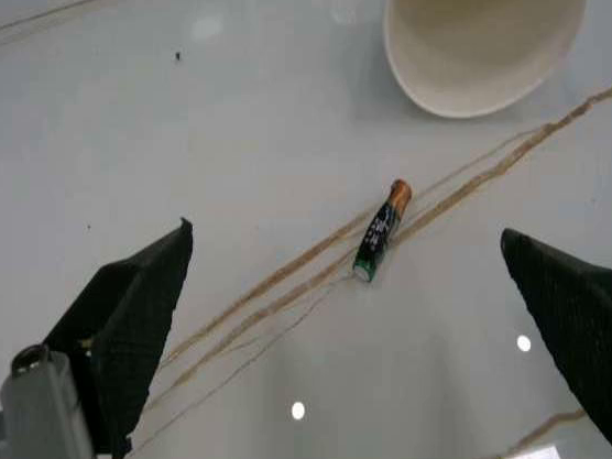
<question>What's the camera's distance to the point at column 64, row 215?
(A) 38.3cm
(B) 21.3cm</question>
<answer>(B)</answer>
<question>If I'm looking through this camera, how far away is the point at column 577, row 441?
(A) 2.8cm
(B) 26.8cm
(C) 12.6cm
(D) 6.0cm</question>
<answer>(C)</answer>
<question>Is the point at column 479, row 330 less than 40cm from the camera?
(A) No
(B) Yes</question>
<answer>(B)</answer>
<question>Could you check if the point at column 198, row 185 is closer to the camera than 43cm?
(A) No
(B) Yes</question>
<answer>(B)</answer>
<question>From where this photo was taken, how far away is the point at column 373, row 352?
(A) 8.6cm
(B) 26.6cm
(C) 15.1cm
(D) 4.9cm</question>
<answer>(C)</answer>
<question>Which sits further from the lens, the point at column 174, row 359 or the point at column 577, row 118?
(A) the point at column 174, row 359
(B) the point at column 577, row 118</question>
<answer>(B)</answer>
